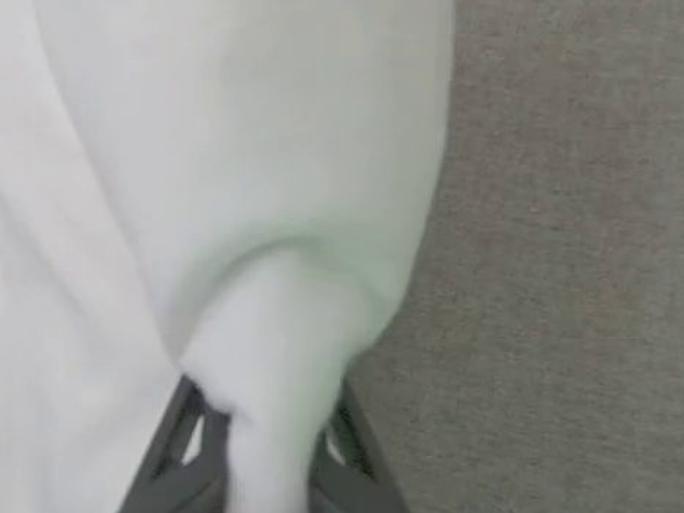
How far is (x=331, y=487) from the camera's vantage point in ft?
0.245

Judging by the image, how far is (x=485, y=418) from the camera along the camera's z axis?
0.590ft

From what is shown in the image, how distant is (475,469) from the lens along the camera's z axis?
0.581 ft

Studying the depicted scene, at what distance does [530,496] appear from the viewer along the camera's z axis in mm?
175

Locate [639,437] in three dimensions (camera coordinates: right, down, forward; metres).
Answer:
(0.070, 0.043, 0.177)

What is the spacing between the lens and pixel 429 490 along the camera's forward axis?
176 millimetres

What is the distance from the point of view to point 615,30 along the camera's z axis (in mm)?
211

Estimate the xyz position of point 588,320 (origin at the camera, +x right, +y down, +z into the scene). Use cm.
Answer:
(6.0, 1.6, 18.5)

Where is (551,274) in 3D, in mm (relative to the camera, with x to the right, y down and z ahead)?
(52, 5, 189)

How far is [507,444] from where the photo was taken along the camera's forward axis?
0.178 m

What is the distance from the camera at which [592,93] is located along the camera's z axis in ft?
0.671

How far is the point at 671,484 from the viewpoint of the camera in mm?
174
